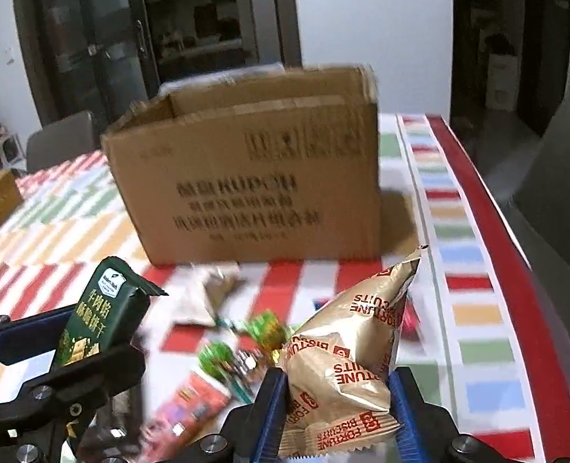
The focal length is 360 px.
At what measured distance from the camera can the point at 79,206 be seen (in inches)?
22.11

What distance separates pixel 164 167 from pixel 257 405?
0.236m

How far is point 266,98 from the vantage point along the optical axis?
0.376m

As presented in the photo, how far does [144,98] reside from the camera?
166.9 cm

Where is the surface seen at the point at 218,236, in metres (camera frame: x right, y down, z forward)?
(-0.060, 0.004, 0.320)

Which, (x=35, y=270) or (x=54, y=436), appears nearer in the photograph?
(x=54, y=436)

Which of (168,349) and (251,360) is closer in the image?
(251,360)

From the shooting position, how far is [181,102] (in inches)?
15.41

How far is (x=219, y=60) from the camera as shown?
10.651 ft

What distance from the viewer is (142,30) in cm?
141.3

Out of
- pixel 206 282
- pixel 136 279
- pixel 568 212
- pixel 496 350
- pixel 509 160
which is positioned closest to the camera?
pixel 136 279

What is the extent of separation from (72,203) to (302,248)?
0.505 metres

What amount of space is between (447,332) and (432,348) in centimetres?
1.9

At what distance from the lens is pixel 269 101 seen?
37.7 centimetres

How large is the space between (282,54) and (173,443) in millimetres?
1457

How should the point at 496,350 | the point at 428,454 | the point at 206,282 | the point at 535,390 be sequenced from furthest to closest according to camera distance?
the point at 206,282 → the point at 496,350 → the point at 535,390 → the point at 428,454

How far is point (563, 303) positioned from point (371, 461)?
57.6 centimetres

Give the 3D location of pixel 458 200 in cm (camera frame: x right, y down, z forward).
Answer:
(19.8, -4.1, 37.5)

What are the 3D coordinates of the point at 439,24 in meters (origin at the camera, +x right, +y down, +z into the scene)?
(0.548, -0.827, 1.110)

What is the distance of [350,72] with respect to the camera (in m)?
0.343

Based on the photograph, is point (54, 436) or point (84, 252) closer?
point (54, 436)

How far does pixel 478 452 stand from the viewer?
0.058 m

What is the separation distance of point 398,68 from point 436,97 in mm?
195
